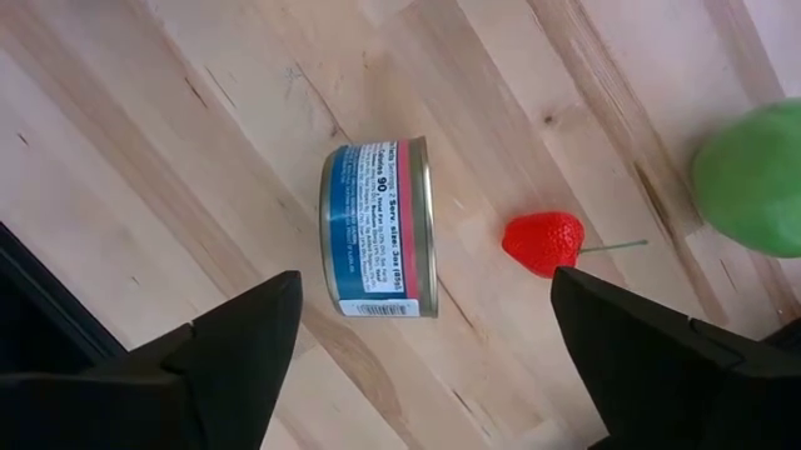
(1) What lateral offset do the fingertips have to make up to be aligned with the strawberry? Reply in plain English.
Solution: Estimate: 6.6 centimetres to the right.
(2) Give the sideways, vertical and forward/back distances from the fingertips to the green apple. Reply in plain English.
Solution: 15.6 centimetres to the right, 1.4 centimetres up and 9.5 centimetres forward, gripper frame.
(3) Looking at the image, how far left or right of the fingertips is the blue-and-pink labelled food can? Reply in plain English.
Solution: 1.9 centimetres to the left, roughly.
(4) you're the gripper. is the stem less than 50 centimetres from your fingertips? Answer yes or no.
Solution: yes
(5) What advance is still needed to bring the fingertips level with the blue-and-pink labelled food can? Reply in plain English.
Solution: Roughly 5.2 centimetres ahead of the tips.
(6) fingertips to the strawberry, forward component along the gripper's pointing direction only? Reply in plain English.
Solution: Close to 10.1 centimetres.
